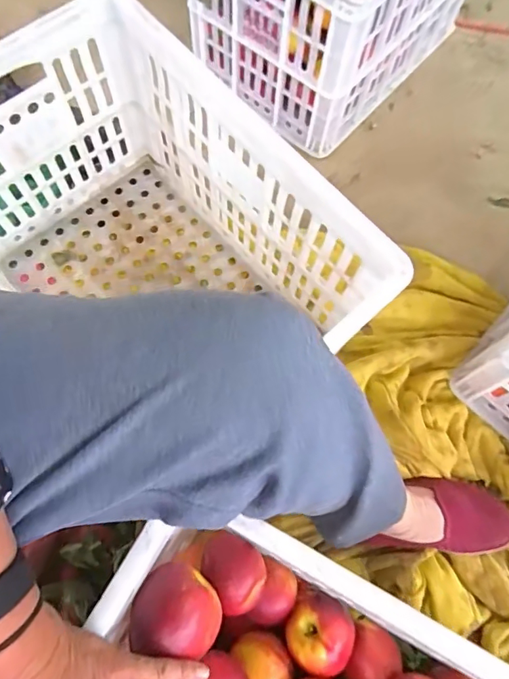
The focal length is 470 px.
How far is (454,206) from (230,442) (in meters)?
0.783

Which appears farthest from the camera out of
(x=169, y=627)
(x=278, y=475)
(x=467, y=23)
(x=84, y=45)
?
(x=467, y=23)

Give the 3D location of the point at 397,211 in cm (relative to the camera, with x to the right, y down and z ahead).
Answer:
(25.9, -23.2, 87.0)

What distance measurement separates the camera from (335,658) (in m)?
0.449

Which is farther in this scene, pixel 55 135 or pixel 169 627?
pixel 55 135

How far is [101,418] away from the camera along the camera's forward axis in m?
0.278

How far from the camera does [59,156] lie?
693 millimetres

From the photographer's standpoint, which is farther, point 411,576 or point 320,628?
point 411,576

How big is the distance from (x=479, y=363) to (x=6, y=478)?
0.595 meters

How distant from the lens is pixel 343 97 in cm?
79.1

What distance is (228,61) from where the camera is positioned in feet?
2.931

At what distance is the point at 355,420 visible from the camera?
351mm

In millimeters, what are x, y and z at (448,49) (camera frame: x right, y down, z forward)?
(420, -628, 1035)

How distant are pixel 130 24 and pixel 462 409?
2.202 feet

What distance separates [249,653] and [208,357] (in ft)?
1.168

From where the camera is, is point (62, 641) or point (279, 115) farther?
point (279, 115)

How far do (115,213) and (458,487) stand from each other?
676 mm

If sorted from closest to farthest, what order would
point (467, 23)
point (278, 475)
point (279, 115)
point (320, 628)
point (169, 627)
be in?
point (278, 475), point (169, 627), point (320, 628), point (279, 115), point (467, 23)

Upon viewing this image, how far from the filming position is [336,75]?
750 millimetres

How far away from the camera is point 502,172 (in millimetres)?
915

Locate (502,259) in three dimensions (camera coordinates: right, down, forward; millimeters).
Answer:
(441, -142, 855)

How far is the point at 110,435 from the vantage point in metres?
0.279

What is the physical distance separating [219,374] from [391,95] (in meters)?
0.929
